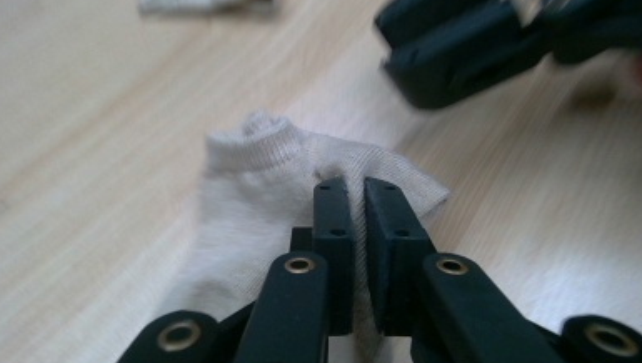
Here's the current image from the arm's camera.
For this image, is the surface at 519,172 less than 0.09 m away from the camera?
nope
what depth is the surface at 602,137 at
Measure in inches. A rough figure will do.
6 in
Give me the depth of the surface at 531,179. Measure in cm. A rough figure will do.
14 cm
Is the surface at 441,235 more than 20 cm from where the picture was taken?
nope
